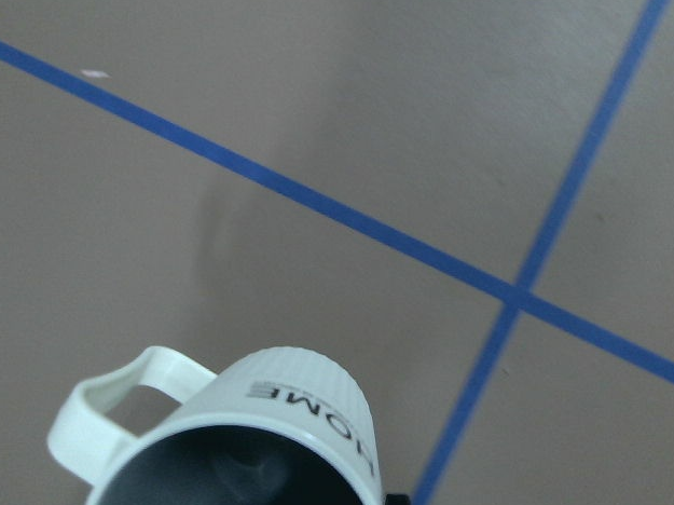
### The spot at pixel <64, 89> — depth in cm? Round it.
29 cm

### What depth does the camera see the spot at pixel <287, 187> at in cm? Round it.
28 cm

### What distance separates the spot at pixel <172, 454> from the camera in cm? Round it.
16 cm

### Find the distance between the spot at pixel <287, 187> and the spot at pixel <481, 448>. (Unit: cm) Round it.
18 cm

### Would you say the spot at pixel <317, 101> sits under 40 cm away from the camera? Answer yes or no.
yes

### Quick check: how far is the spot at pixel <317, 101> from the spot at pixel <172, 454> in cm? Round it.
19 cm

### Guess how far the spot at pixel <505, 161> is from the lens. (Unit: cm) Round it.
27 cm

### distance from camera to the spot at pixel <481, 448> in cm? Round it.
27 cm

